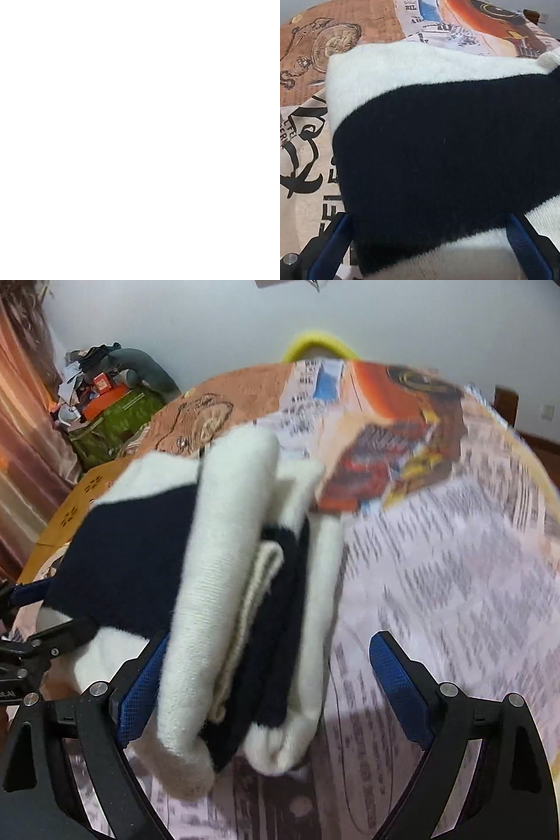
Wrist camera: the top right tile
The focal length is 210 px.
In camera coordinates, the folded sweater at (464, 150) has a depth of 0.12 metres.
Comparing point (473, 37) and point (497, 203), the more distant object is point (473, 37).
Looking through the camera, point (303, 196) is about 0.18 metres away.
